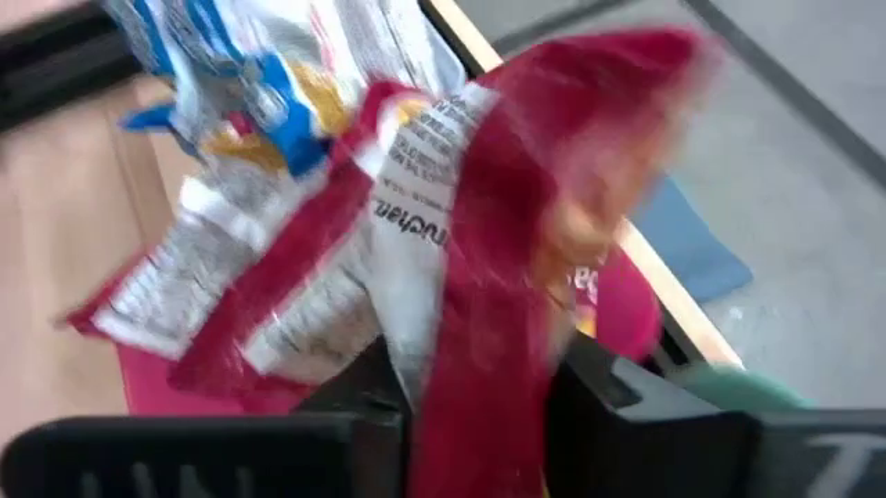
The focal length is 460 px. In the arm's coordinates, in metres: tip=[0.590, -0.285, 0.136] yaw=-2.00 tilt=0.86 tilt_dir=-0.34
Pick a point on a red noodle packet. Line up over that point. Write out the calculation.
Red noodle packet: pixel (483, 263)
Going straight down, the gripper lands at: (484, 326)
Offset right in the picture ≈ 0.000 m
Offset up in the picture ≈ -0.002 m
Picture right, in the arm's axes = (cos(yaw), sin(yaw)) = (cos(-2.00), sin(-2.00)) = (-0.416, -0.909)
Picture up, in the arm's axes = (-sin(yaw), cos(yaw)) = (0.909, -0.416)
Move = offset right × picture right + offset up × picture up = 0.000 × (-0.416, -0.909) + (-0.002) × (0.909, -0.416) = (-0.002, 0.001) m
Goal = tip + move = (0.590, -0.285) + (-0.002, 0.001) = (0.588, -0.284) m
Length of the move = √((-0.002)² + 0.001²) = 0.002 m
Already lined up (within 0.02 m)? 0.002 < 0.02, so yes
